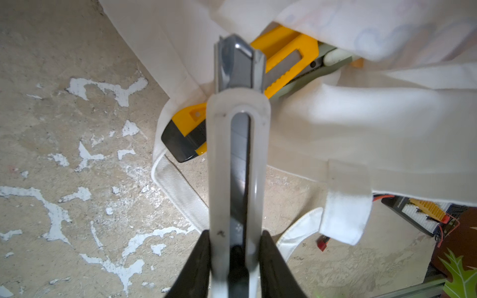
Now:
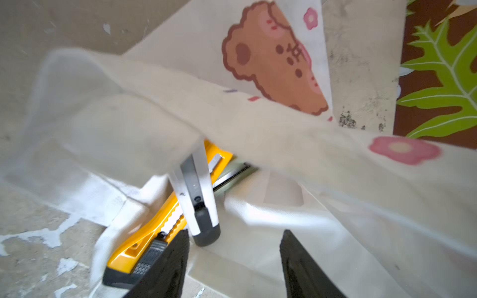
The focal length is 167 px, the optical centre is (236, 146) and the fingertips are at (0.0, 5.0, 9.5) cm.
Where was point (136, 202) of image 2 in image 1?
[194, 81]
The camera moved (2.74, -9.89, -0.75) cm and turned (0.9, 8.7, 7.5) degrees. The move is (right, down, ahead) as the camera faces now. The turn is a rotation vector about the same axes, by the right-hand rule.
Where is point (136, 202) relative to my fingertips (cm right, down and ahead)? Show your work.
In image 1: (194, 81)
Lens distortion: small
Corrected for the turn = (194, 81) rotated by (-0.9, -8.7, -7.5) degrees = (158, 88)
Shift in y = 88 - 202 = -114 px
Pixels from centre = 88 - 146 = -58 px
Depth = (focal length * move down - pixels from centre * move ahead) / shift = (167 * (-9.89) - (-58) * (-0.75)) / (-114) = (-1651.63 - 43.5) / (-114) = -1695.13 / (-114) = 14.9 cm
Right of the camera: about -9.0 cm
Down from the camera: about 4.6 cm
From the fingertips = (right, down, depth) - fingertips = (-9.0, 4.6, 14.9) - (0.0, 5.0, 9.5) = (-9.0, -0.4, 5.4) cm
If I closed now, would that point be between the fingertips? no
